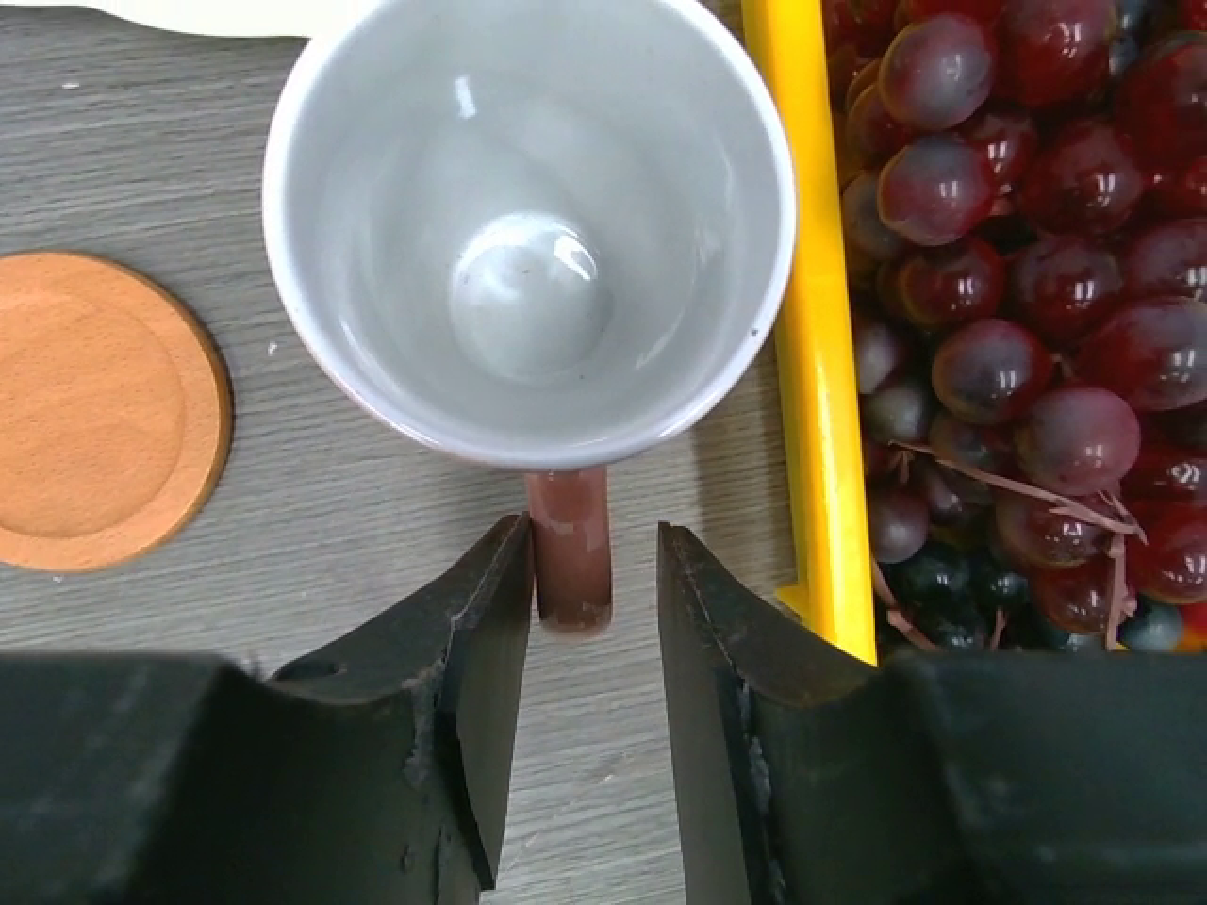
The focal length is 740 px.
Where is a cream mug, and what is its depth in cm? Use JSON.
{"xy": [530, 198], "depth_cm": 14.2}
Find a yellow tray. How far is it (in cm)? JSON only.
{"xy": [832, 592], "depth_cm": 16.8}
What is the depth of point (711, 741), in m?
0.072
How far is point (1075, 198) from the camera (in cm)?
13.7
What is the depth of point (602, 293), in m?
0.145
